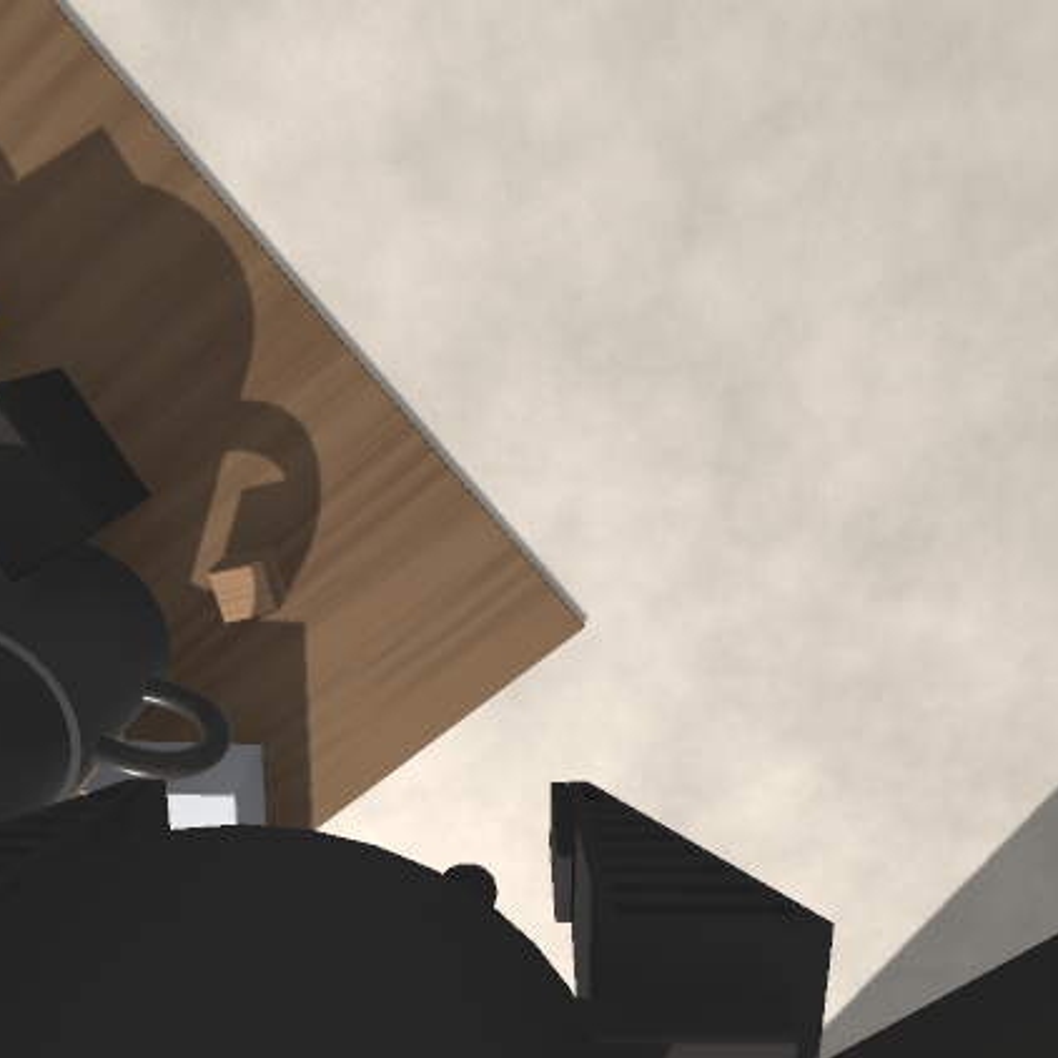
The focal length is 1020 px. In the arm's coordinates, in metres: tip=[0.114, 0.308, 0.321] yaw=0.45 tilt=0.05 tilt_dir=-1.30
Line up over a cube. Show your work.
Cube: pixel (249, 585)
Where the gripper would land: (461, 461)
Gap right in the image: about -0.075 m
Gap up in the image: about -0.042 m
Image right, in the arm's axes = (cos(yaw), sin(yaw)) = (cos(0.45), sin(0.45)) = (0.900, 0.435)
Image up, in the arm's axes = (-sin(yaw), cos(yaw)) = (-0.435, 0.900)
Move = gap right * image right + gap up * image up = -0.075 * (0.900, 0.435) + (-0.042) * (-0.435, 0.900) = (-0.049, -0.070) m
Goal = tip + move = (0.114, 0.308) + (-0.049, -0.070) = (0.065, 0.238) m
Distance to move = sqrt((-0.049)^2 + (-0.070)^2) = 0.085 m
Lined up already (within 0.02 m)? 0.085 >= 0.02, so no
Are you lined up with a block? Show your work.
Block: pixel (28, 470)
Where the gripper would land: (461, 461)
Gap right in the image: about -0.131 m
Gap up in the image: about 0.005 m
Image right, in the arm's axes = (cos(yaw), sin(yaw)) = (cos(0.45), sin(0.45)) = (0.900, 0.435)
Image up, in the arm's axes = (-sin(yaw), cos(yaw)) = (-0.435, 0.900)
Move = gap right * image right + gap up * image up = -0.131 * (0.900, 0.435) + 0.005 * (-0.435, 0.900) = (-0.120, -0.052) m
Goal = tip + move = (0.114, 0.308) + (-0.120, -0.052) = (-0.006, 0.256) m
Distance to move = sqrt((-0.120)^2 + (-0.052)^2) = 0.131 m
Lined up (within 0.02 m)? 0.131 >= 0.02, so no
